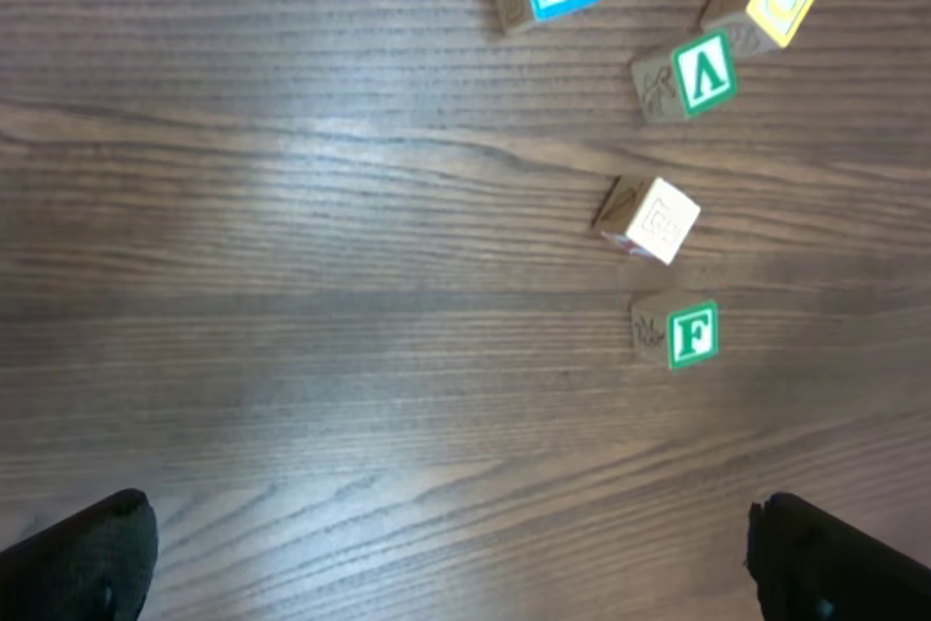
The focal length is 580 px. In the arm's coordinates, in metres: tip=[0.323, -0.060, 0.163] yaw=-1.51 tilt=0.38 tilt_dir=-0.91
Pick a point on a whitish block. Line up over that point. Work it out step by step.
Whitish block: pixel (770, 34)
Going straight down, the gripper lands at: (322, 305)
Offset right in the picture: about 0.199 m
Offset up in the picture: about 0.120 m
Picture right, in the arm's axes = (cos(yaw), sin(yaw)) = (cos(-1.51), sin(-1.51)) = (0.061, -0.998)
Picture up, in the arm's axes = (-sin(yaw), cos(yaw)) = (0.998, 0.061)
Move = offset right * picture right + offset up * picture up = 0.199 * (0.061, -0.998) + 0.120 * (0.998, 0.061) = (0.132, -0.191) m
Goal = tip + move = (0.323, -0.060) + (0.132, -0.191) = (0.455, -0.251) m
Distance to move = sqrt(0.132^2 + (-0.191)^2) = 0.232 m
Lined up before moving (within 0.02 m)? 0.232 >= 0.02, so no
